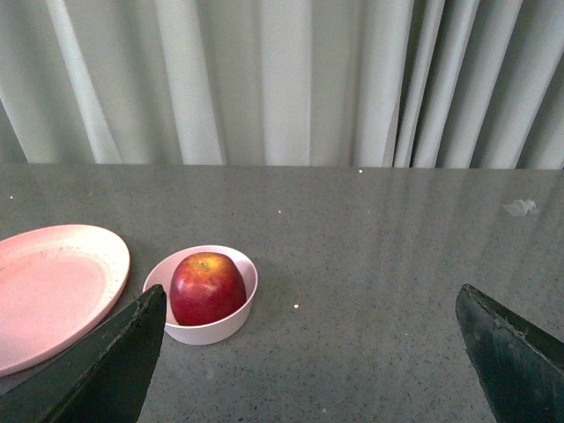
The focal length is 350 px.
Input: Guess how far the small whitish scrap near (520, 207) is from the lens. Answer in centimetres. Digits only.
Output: 59.7
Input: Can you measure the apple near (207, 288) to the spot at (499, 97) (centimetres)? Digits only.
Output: 62.9
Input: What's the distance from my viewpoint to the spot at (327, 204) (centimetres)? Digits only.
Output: 60.7
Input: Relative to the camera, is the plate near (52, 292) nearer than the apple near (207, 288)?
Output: no
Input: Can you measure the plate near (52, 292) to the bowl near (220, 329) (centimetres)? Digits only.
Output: 23.3
